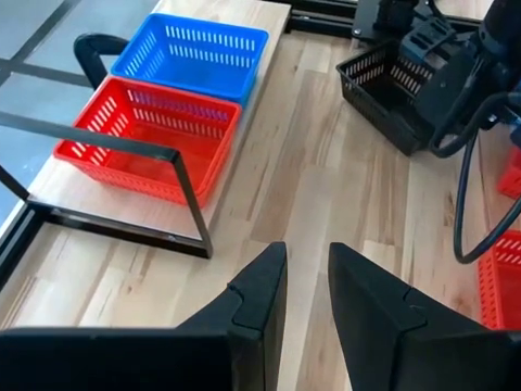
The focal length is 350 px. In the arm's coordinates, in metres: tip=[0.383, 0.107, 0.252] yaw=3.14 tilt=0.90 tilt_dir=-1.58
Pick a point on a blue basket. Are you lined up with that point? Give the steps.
Blue basket: pixel (190, 54)
Where the gripper would land, going straight down: (294, 365)
Offset right in the picture ≈ -0.133 m
Offset up in the picture ≈ 0.372 m
Picture right, in the arm's axes = (cos(yaw), sin(yaw)) = (cos(3.14), sin(3.14)) = (-1.000, 0.002)
Picture up, in the arm's axes = (-sin(yaw), cos(yaw)) = (-0.002, -1.000)
Move = offset right * picture right + offset up * picture up = -0.133 * (-1.000, 0.002) + 0.372 * (-0.002, -1.000) = (0.132, -0.372) m
Goal = tip + move = (0.383, 0.107) + (0.132, -0.372) = (0.515, -0.265) m
Distance to move = sqrt(0.132^2 + (-0.372)^2) = 0.395 m
Lined up (within 0.02 m)? 0.395 >= 0.02, so no
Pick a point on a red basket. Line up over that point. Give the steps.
Red basket: pixel (156, 114)
Where the gripper would land, going straight down: (294, 365)
Offset right in the picture ≈ -0.153 m
Offset up in the picture ≈ 0.255 m
Picture right, in the arm's axes = (cos(yaw), sin(yaw)) = (cos(3.14), sin(3.14)) = (-1.000, 0.002)
Picture up, in the arm's axes = (-sin(yaw), cos(yaw)) = (-0.002, -1.000)
Move = offset right * picture right + offset up * picture up = -0.153 * (-1.000, 0.002) + 0.255 * (-0.002, -1.000) = (0.152, -0.255) m
Goal = tip + move = (0.383, 0.107) + (0.152, -0.255) = (0.535, -0.148) m
Distance to move = sqrt(0.152^2 + (-0.255)^2) = 0.297 m
Lined up to begin with (within 0.02 m)? 0.297 >= 0.02, so no
